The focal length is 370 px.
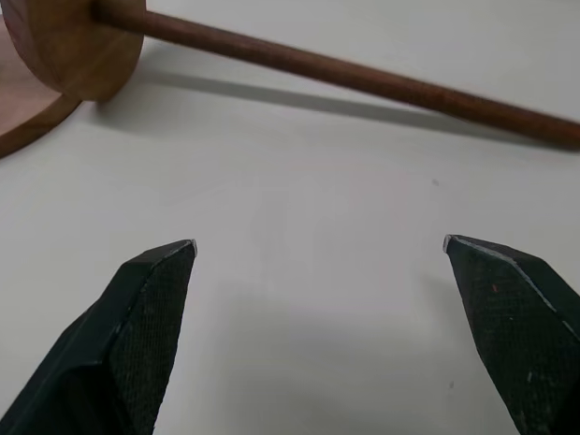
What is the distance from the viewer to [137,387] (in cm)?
6.4

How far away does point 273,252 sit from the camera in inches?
5.68

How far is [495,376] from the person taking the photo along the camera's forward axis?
78 mm

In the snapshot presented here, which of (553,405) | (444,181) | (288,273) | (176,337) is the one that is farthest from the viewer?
(444,181)

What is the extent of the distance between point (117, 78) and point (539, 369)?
0.712 feet

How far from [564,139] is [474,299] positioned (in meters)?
0.133

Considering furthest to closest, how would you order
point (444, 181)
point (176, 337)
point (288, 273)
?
point (444, 181)
point (288, 273)
point (176, 337)

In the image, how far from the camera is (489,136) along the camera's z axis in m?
0.179

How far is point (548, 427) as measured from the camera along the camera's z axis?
6.3 centimetres

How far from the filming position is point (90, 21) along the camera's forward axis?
0.555ft

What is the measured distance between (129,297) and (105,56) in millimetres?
166

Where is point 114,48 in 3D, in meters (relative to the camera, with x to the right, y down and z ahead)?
(-0.091, -0.088, 0.188)

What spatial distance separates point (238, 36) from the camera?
0.173 metres

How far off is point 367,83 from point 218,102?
8.2cm

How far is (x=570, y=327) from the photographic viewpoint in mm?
60

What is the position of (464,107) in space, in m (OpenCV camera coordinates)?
(0.080, -0.051, 0.170)

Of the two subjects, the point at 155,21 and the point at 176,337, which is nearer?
the point at 176,337

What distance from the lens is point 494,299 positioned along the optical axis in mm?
80

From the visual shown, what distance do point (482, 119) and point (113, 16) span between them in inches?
7.09

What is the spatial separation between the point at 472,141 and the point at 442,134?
0.047 feet

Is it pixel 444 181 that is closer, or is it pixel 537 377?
pixel 537 377

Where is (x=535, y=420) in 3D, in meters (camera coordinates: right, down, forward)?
(0.044, 0.036, 0.066)

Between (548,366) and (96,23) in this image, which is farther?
(96,23)
